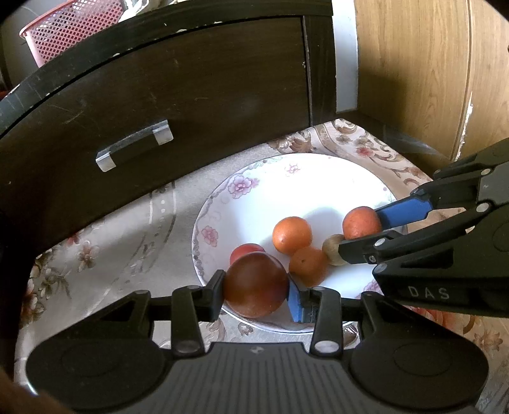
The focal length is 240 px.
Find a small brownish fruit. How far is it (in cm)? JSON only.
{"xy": [334, 250], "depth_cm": 17.3}
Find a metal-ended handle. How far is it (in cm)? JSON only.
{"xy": [135, 146], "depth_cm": 22.1}
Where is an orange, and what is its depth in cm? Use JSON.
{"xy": [361, 223], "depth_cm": 15.6}
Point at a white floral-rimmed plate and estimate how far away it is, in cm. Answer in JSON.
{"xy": [254, 190], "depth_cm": 24.8}
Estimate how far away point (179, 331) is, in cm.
6.8
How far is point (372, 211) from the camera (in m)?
0.161
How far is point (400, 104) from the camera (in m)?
0.595
